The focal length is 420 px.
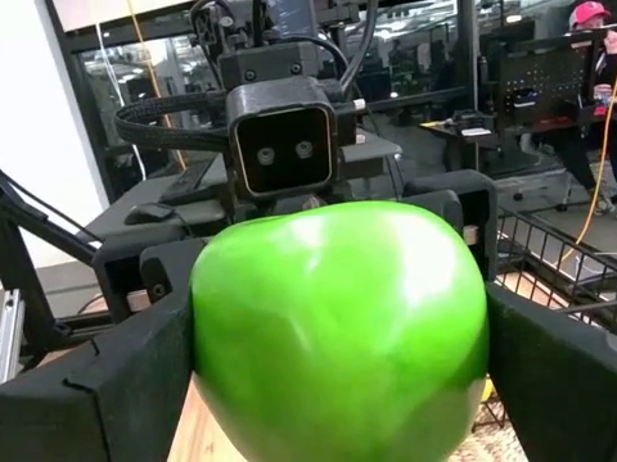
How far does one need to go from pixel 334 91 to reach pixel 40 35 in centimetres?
377.1

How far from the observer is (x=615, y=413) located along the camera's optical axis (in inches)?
2.55

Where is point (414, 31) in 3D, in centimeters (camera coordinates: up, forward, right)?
(158.6, 331.3, 83.9)

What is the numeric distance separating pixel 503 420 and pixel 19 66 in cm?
356.7

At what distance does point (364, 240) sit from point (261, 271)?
0.023 m

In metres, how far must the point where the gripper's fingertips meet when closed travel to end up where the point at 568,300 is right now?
0.525

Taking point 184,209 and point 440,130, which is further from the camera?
point 440,130

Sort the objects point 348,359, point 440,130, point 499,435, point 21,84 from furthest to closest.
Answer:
point 21,84 > point 440,130 > point 499,435 > point 348,359

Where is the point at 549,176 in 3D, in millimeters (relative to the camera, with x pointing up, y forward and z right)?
(413, 3179, 1820)

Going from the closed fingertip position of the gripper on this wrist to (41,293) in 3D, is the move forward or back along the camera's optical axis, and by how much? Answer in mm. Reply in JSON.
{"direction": "forward", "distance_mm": 483}

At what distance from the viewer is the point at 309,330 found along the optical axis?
8.1 cm

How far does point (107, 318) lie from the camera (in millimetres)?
637

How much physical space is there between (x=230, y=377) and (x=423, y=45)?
370.2 centimetres

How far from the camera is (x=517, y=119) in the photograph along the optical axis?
6.688ft

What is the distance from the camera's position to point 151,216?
93.5 centimetres

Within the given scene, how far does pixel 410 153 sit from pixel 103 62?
2631 mm

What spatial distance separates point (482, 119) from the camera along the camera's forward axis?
2251 millimetres

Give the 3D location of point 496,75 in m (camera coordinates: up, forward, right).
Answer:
(0.751, 2.015, 0.904)

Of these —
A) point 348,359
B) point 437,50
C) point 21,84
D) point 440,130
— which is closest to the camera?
point 348,359

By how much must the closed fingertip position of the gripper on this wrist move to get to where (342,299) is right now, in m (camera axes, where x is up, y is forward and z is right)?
(0.005, -0.026, -0.001)

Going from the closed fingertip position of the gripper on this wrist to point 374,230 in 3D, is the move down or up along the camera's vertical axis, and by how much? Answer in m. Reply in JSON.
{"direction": "up", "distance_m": 0.019}

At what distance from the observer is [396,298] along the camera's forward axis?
84mm

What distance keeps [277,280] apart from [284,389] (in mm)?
22

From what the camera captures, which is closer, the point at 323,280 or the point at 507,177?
the point at 323,280

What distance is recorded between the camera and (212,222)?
3.070 feet

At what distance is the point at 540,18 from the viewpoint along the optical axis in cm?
315.1

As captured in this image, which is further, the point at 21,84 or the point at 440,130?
the point at 21,84
